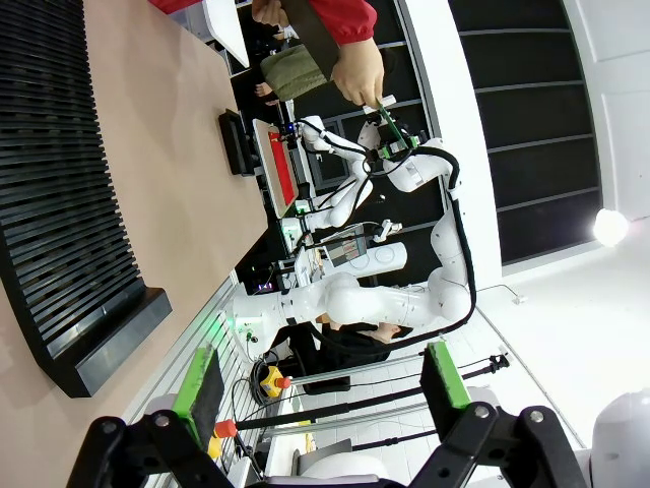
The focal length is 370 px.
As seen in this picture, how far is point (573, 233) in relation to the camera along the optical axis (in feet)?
16.755

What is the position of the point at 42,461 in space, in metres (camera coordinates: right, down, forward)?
(-0.220, 0.165, 0.189)

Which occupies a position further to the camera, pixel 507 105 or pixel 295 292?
pixel 507 105

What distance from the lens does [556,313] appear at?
3.916 metres

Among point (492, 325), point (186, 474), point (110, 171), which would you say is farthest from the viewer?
point (492, 325)

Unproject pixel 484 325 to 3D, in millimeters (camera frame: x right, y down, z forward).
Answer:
(2016, 956, 4265)

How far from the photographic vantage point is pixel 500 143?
4.697 meters

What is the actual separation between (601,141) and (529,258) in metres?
2.310

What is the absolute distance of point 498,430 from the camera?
0.098 metres

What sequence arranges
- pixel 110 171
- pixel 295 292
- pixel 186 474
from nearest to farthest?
pixel 186 474, pixel 110 171, pixel 295 292

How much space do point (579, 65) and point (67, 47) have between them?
641.2 cm

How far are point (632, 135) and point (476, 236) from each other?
2904 mm

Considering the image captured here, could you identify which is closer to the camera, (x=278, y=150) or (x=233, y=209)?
(x=233, y=209)

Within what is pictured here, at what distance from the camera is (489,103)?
4516mm

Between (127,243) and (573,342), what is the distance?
4306 millimetres

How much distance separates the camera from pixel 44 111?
25.4cm

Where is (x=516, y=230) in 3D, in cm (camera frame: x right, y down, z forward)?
(292.6, -29.6, 509.3)

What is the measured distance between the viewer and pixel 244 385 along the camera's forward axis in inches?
39.62

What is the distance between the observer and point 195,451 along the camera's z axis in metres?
0.084

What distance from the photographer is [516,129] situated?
15.186ft

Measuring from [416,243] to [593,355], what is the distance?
294.4cm

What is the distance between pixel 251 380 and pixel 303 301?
0.293 metres

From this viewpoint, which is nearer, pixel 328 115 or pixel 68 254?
pixel 68 254
